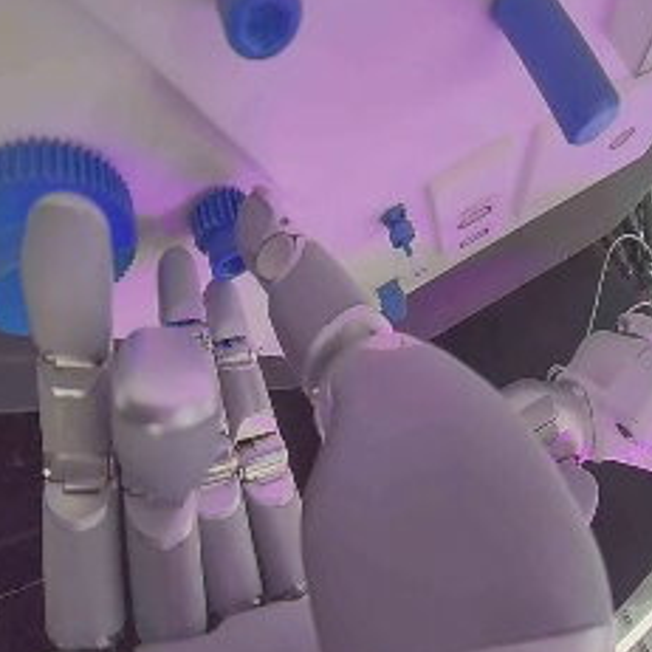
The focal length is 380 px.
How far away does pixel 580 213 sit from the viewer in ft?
1.26

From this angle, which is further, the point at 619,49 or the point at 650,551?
the point at 650,551

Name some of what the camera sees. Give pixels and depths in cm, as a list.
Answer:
- small blue peg (218, 215): 12.5 cm
- blue gear (7, 215): 7.4 cm

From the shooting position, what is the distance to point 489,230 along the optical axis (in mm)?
272

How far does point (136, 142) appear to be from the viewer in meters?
0.09

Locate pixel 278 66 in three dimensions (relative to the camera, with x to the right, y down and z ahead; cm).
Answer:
(-1.1, -4.8, 8.1)

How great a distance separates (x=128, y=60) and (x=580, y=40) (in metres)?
0.11

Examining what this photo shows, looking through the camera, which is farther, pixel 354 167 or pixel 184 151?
pixel 354 167

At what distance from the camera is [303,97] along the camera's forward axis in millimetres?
93

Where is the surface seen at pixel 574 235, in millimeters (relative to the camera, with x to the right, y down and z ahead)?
(345, -108, 462)

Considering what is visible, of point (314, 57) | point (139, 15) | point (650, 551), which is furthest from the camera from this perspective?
point (650, 551)

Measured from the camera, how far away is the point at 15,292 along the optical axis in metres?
0.09

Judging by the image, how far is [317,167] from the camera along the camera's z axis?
125mm

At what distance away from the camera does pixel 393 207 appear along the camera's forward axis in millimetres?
198

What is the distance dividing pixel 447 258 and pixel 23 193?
0.27 m

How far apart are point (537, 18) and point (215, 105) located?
8.2 cm

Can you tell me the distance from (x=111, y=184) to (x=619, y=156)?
0.34 metres

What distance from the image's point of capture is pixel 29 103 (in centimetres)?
6.7
